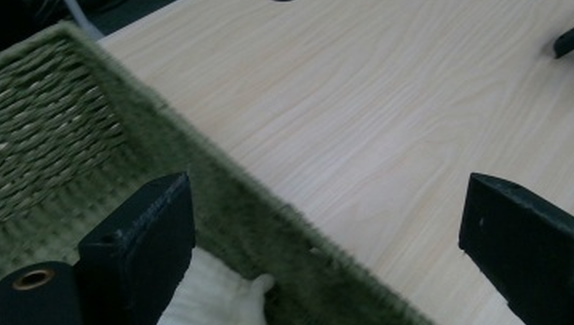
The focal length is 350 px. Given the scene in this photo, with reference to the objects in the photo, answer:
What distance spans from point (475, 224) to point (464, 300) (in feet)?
0.574

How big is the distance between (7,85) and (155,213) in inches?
8.16

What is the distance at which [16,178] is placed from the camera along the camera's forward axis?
10.06 inches

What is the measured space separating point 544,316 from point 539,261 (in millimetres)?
11

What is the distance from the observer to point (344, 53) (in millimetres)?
373

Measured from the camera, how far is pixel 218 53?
1.247ft

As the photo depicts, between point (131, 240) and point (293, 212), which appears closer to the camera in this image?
point (131, 240)

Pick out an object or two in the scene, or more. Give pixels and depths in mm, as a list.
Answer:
- pale cloth (215, 314): 210 mm

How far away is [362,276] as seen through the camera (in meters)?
0.124

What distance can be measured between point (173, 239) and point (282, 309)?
161 mm

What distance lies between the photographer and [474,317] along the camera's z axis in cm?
22.4

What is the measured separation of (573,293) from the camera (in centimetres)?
6.2

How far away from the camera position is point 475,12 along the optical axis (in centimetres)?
40.6

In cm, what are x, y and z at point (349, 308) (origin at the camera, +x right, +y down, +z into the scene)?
(2.8, 6.4, 15.0)

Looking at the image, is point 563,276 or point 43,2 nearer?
point 563,276

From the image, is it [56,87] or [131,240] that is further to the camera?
[56,87]

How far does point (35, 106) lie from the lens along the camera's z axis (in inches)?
9.23

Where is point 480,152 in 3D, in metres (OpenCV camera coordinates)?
(0.168, -0.008, 0.295)
